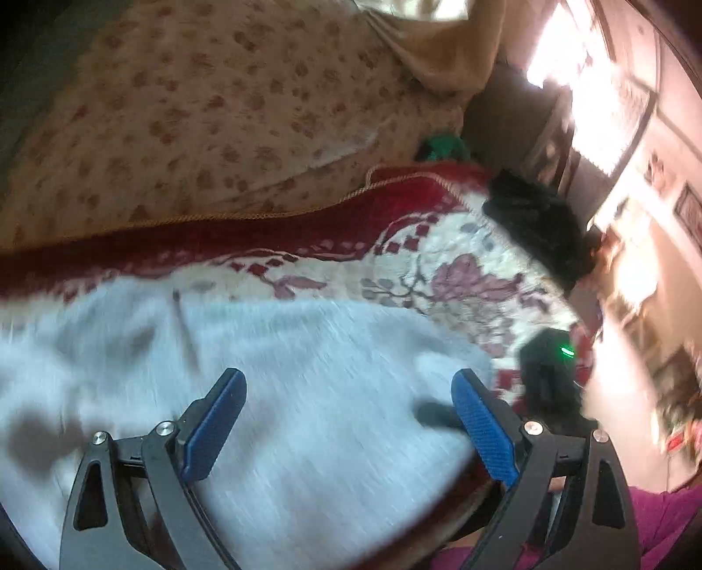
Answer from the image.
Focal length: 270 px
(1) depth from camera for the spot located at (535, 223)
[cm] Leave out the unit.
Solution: 38.0
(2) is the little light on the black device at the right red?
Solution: No, that light is green.
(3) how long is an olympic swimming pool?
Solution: An Olympic swimming pool is 50 metres long.
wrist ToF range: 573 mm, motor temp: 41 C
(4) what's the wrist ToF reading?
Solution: The wrist ToF reads 573 mm.
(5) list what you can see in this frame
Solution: A pale cloth, a red and cream floral blanket, a beige patterned fabric, a dark bundle, a black device, a bit of magenta fabric and the gripper's jaws.
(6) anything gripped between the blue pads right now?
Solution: No, the jaws are open and not holding anything.
